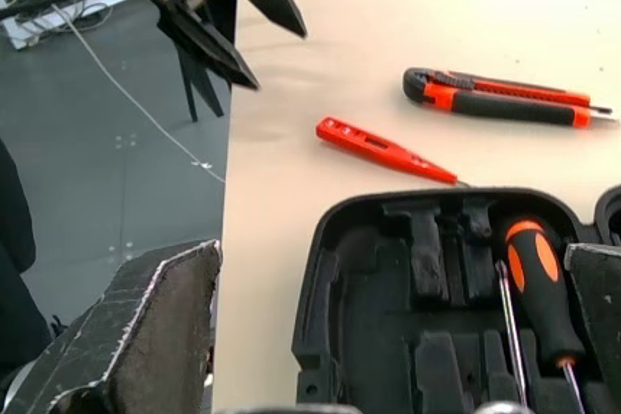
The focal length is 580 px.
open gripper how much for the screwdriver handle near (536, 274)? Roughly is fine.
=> Around 2 cm, I'd say.
